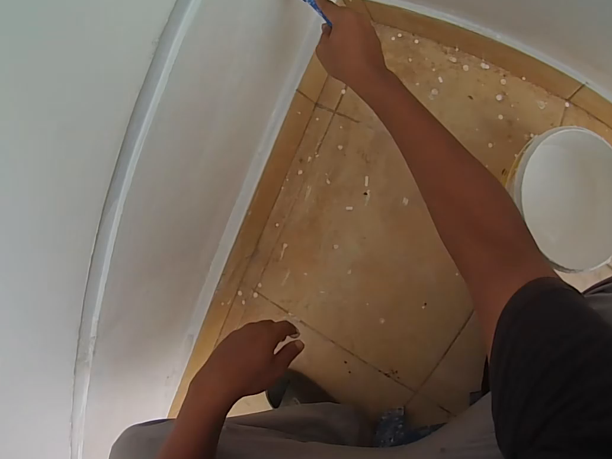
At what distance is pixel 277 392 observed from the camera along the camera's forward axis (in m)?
0.701

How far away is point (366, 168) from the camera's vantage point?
65.5 centimetres

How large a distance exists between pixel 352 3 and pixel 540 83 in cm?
36.9

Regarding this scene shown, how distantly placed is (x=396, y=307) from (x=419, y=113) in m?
0.394

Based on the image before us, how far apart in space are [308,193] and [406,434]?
1.614ft

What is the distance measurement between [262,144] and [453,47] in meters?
0.402

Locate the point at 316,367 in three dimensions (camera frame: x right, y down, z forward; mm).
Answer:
(25, 280, 707)

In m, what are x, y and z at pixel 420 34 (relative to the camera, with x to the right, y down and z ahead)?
(0.226, -0.364, 0.595)

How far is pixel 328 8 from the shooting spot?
15.31 inches

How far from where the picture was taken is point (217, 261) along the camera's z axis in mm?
667

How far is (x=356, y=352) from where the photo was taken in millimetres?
684

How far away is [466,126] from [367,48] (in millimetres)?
301

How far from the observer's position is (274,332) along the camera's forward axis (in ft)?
1.340

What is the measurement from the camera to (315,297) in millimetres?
711

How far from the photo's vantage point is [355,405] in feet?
2.222

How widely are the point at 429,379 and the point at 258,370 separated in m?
0.421

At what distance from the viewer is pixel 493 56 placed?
549 mm

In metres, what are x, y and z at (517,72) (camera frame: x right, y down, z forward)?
(0.391, -0.280, 0.535)
